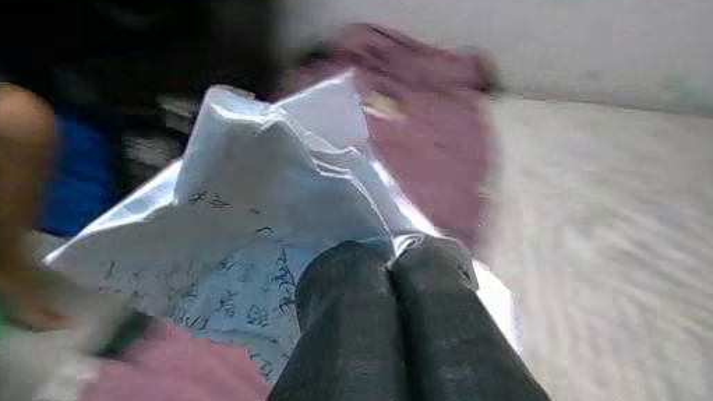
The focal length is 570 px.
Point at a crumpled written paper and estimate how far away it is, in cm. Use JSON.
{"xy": [247, 213], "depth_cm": 10.1}
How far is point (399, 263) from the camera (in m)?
0.093
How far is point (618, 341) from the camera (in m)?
0.635
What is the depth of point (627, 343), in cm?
63.3
